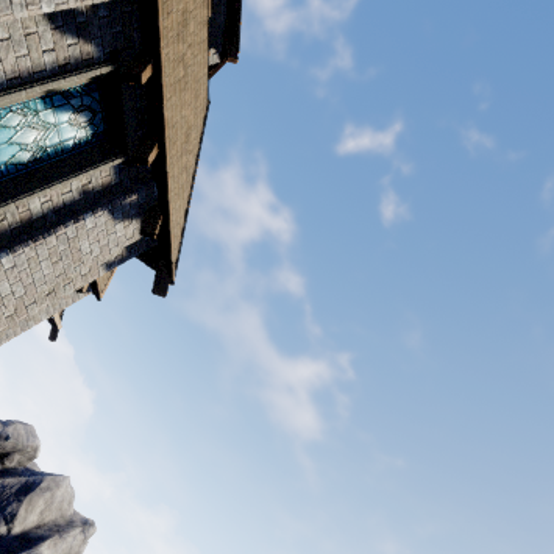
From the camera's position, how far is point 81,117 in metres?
7.81

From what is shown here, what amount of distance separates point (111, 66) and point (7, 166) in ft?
6.79

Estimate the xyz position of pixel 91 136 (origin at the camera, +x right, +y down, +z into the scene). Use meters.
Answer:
(-2.97, -2.16, 8.09)

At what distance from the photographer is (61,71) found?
705 centimetres

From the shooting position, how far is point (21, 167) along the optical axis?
24.0ft

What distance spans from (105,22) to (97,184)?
232 cm

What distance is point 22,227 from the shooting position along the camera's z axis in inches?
297

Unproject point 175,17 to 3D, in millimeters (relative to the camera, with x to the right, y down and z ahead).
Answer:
(-1617, -3930, 8267)

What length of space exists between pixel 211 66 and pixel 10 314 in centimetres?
990

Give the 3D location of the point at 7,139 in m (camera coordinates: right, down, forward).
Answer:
(-3.75, -1.85, 6.99)

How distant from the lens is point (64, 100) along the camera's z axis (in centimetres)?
746

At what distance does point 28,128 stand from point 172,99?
8.07 ft

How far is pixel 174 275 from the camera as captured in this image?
1029cm

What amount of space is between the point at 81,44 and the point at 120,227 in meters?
2.88

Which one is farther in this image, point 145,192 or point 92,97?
point 145,192

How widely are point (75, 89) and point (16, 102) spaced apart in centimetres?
99

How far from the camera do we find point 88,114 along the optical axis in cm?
788

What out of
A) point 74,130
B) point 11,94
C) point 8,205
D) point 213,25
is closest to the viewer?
point 11,94

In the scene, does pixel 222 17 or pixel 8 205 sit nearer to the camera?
pixel 8 205

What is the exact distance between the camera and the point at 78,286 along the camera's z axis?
8.99m

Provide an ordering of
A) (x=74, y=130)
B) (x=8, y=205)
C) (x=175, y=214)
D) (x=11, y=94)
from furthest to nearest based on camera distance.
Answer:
1. (x=175, y=214)
2. (x=74, y=130)
3. (x=8, y=205)
4. (x=11, y=94)

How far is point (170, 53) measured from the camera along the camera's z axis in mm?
8256

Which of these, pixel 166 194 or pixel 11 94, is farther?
pixel 166 194
